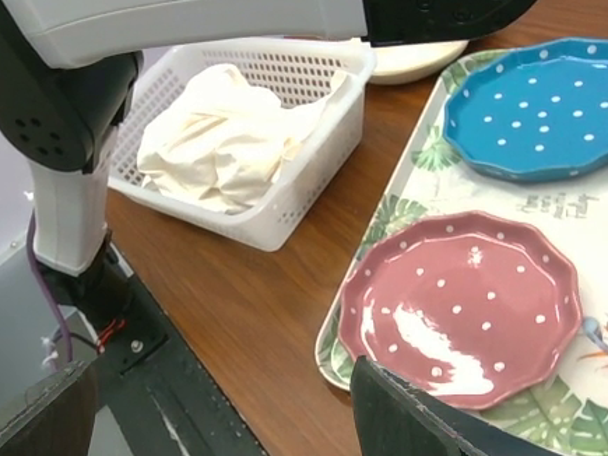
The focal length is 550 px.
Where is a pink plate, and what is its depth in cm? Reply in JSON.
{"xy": [463, 304], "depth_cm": 47.9}
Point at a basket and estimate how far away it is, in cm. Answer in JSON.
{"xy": [295, 69], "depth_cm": 67.3}
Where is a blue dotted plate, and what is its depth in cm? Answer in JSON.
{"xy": [556, 111], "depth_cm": 54.8}
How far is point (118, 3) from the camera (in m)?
0.25
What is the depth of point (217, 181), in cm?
66.1
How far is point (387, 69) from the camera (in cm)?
67.8
